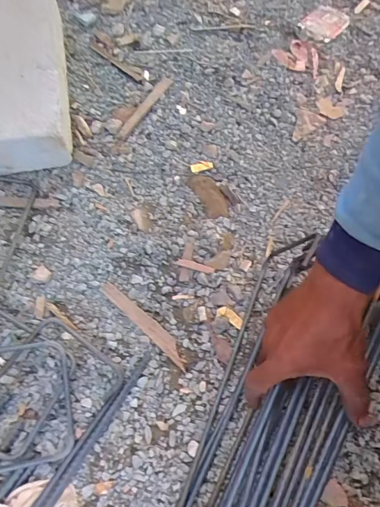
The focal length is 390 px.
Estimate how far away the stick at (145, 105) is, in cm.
67.3
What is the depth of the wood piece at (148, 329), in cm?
51.6
